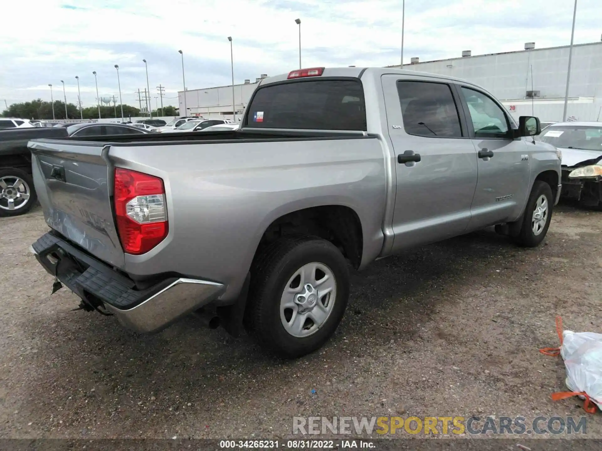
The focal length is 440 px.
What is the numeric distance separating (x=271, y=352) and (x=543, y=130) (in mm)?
8672

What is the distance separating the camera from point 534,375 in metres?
2.82

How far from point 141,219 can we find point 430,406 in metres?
1.90

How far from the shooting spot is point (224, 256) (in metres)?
2.40

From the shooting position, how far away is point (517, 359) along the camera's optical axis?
3010 mm

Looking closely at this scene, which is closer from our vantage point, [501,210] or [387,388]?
[387,388]

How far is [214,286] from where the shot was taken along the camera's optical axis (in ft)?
7.86

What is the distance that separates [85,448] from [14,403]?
689mm

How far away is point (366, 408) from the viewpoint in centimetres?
253

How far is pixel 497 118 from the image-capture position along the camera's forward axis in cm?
460

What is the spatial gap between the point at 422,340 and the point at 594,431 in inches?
45.7

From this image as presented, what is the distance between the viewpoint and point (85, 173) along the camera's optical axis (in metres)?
2.40

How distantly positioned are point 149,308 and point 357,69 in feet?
7.86

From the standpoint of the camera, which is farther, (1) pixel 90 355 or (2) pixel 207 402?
(1) pixel 90 355

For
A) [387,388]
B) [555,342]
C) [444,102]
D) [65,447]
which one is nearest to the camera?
[65,447]

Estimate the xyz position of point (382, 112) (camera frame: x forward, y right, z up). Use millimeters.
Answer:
(3305, 612, 844)

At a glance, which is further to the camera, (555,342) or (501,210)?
(501,210)

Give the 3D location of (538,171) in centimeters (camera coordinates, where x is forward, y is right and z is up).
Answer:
(500, 269, 61)

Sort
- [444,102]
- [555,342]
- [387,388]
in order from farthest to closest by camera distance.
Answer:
[444,102], [555,342], [387,388]

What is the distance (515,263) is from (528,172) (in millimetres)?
1010

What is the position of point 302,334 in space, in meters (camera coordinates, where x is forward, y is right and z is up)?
(2.91, 0.01, -0.72)

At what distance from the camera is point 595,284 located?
4281 millimetres

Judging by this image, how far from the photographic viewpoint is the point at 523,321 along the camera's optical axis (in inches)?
140
